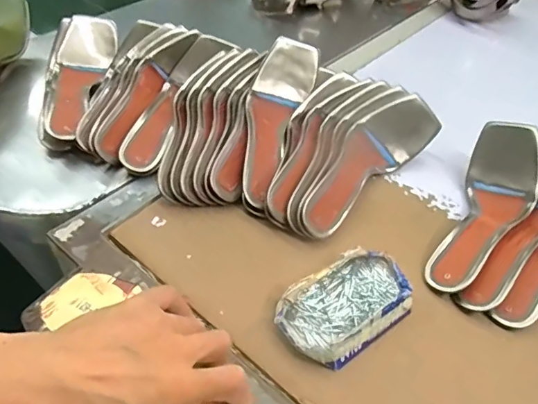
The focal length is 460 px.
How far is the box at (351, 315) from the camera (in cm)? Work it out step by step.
Endpoints: (291, 343), (394, 261)
Real span ~ 12.4 cm
Span in pixels = sqrt((394 - 291)**2 + (343 - 261)**2) = 132 px
Depth = focal length * real span / span in pixels = 460 * 12.4 / 132 = 43.2 cm
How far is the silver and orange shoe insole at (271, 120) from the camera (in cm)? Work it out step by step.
Endpoints: (311, 45), (246, 208)
Real span ~ 21.2 cm
Span in pixels = sqrt((311 - 246)**2 + (208 - 45)**2) = 175 px
Depth = focal length * real span / span in pixels = 460 * 21.2 / 175 = 55.7 cm
